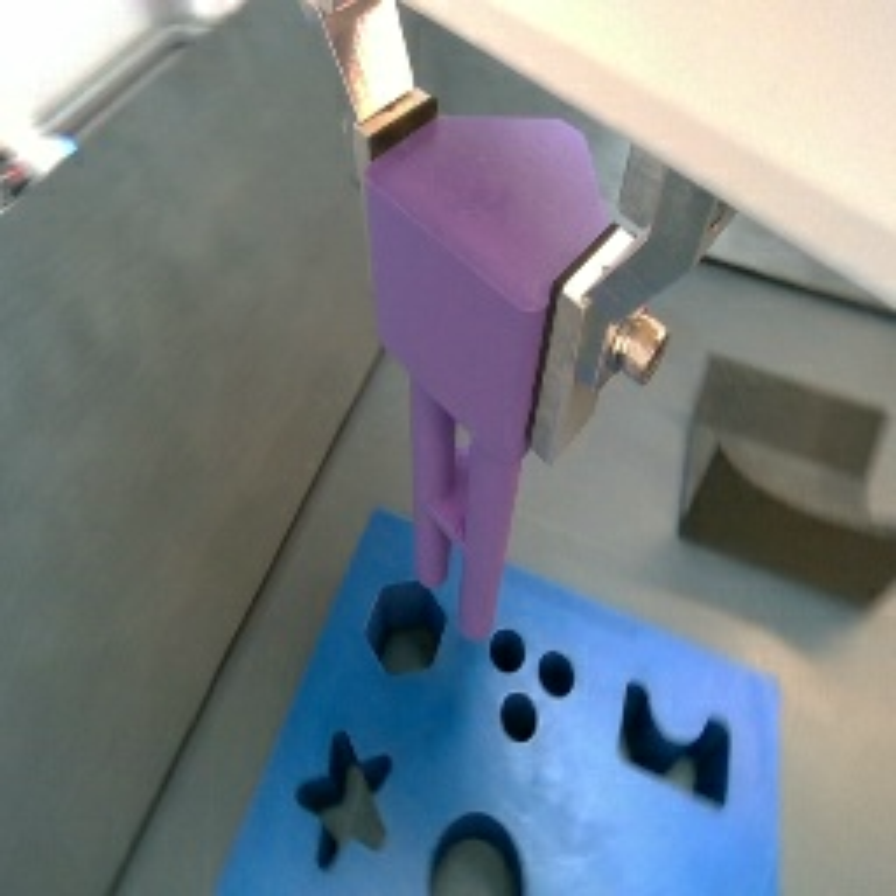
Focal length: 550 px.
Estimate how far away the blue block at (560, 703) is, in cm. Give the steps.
Actual span ≈ 24.1 cm
Opposite edges: (295, 703), (775, 703)
Span in pixels = 775 - 295 = 480 px
Distance from the camera = focal length * actual span / span in pixels = 550 * 24.1 / 480 = 27.6 cm
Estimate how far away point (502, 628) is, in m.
0.29
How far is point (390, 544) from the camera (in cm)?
32.0
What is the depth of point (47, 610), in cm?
26.7
